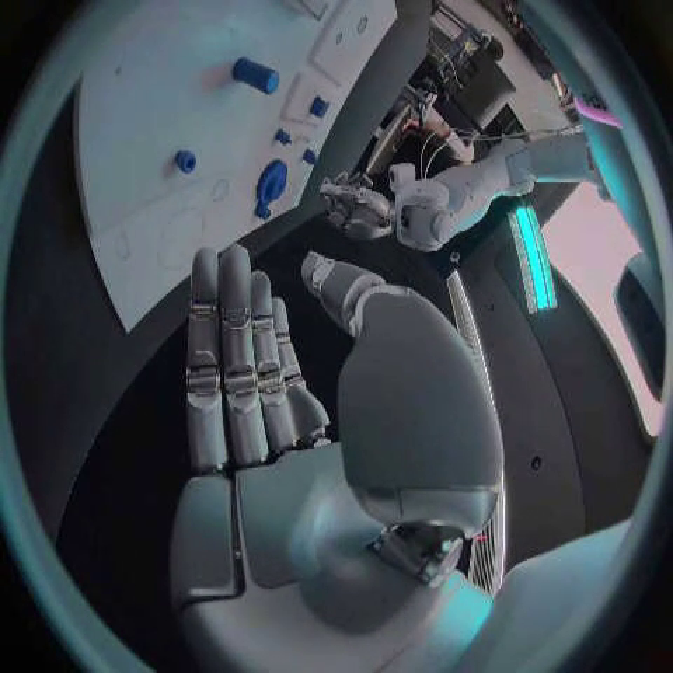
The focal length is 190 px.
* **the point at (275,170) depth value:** 21.9 cm
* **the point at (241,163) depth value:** 16.5 cm
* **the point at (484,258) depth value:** 208.7 cm
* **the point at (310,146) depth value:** 27.0 cm
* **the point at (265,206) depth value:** 26.1 cm
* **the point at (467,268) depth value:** 238.8 cm
